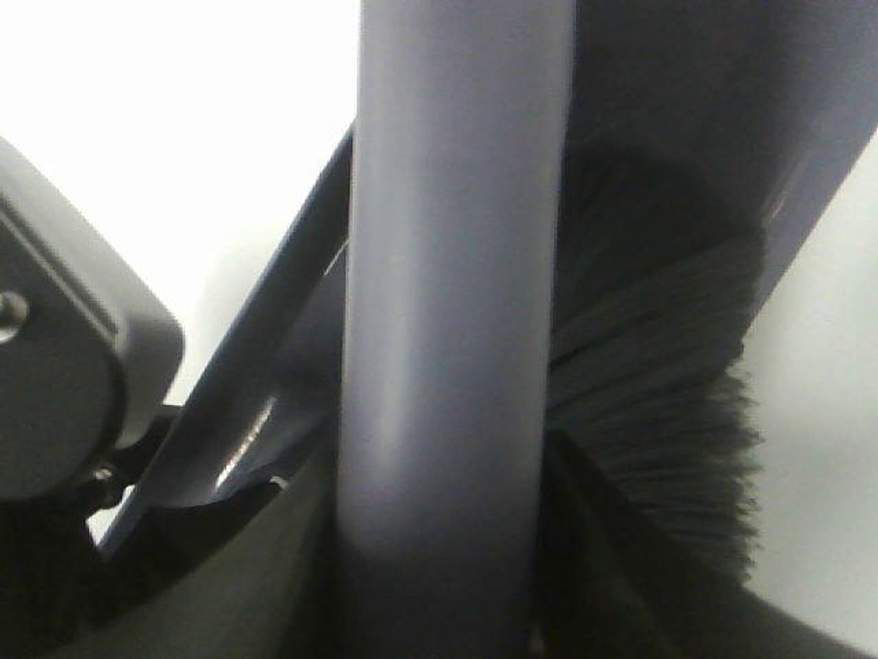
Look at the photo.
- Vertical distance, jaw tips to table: 2.2 inches
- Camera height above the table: 6.2 inches
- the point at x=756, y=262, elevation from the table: 0.0 inches
